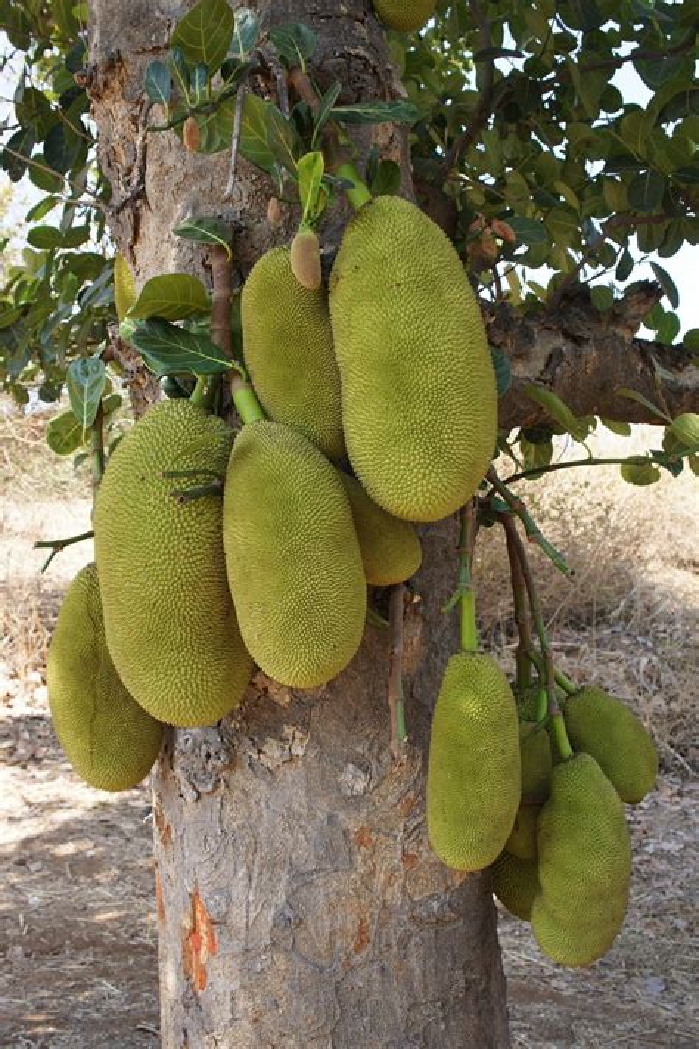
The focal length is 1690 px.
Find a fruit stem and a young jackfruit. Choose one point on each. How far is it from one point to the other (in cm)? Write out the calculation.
Fruit stem: at (540, 635), depth ≈ 235.9 cm
Young jackfruit: at (168, 568), depth ≈ 189.0 cm
Difference in the image plane ≈ 48.0 cm
Depth difference = 235.9 − 189.0 = 46.9 cm
Straight-line distance = √(difference in the image plane² + depth difference²) = √(48.0² + 46.9²) = 67.1 cm
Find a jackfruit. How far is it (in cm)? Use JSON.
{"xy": [410, 362], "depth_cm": 185.3}
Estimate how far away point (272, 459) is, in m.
1.883
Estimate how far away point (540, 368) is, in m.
2.926
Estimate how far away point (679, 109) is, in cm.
306.6
